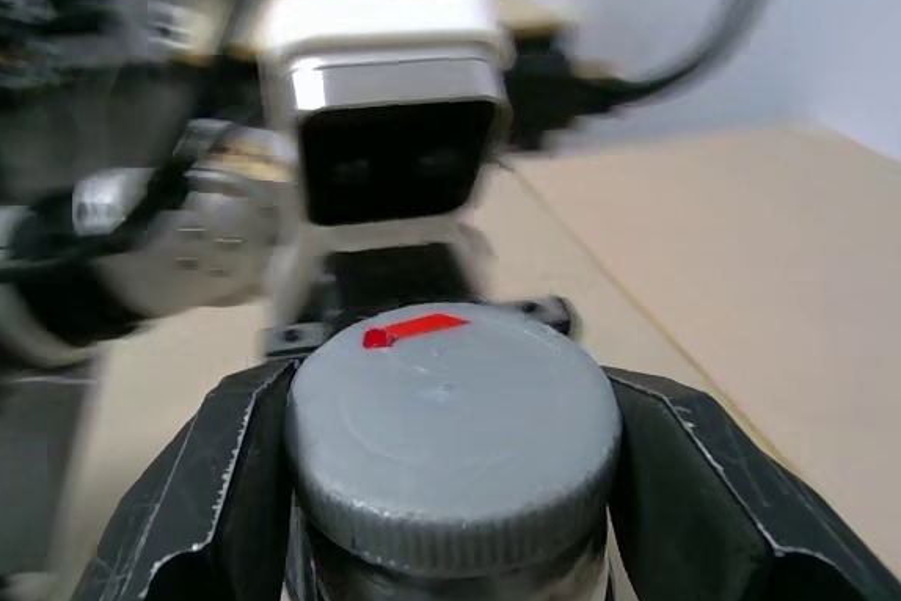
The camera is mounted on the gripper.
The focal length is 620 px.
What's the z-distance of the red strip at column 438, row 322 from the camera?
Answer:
about 106 mm
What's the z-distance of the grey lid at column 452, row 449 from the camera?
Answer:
about 78 mm
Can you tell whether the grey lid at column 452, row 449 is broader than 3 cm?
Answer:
yes
